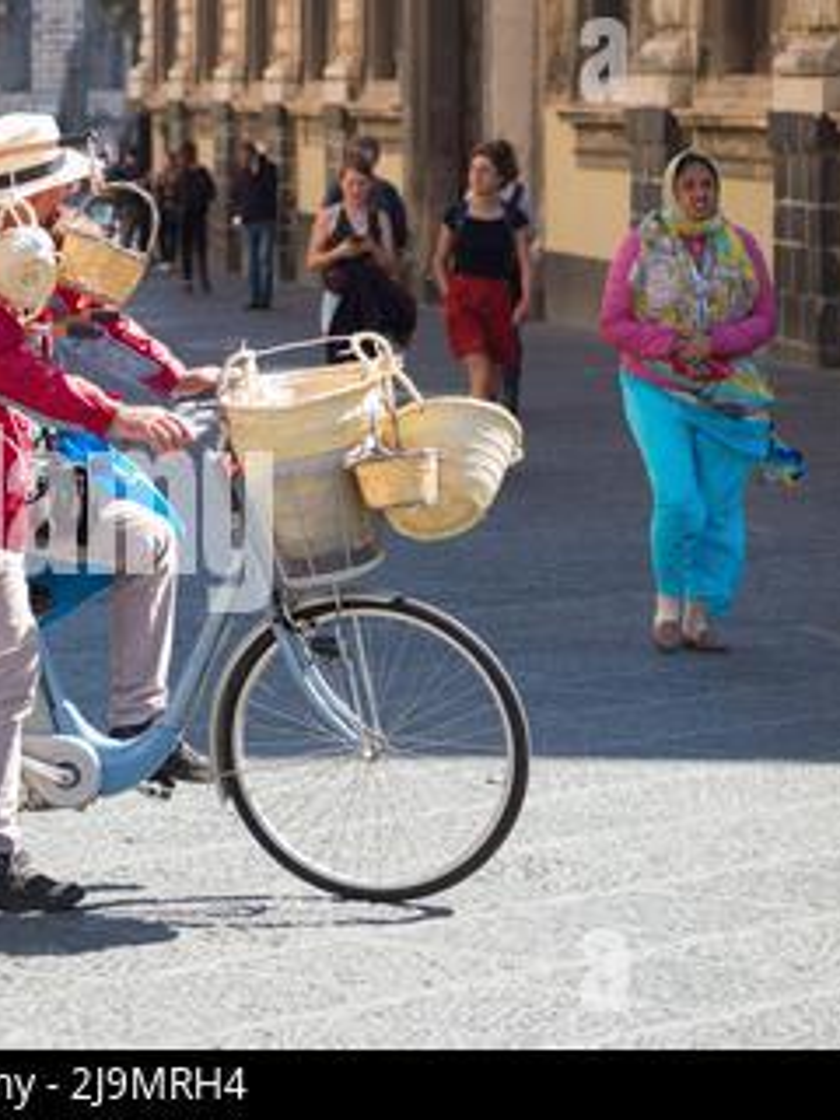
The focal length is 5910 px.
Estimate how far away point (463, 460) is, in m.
11.385
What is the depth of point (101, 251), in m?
12.488
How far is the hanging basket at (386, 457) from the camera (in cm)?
1130.8
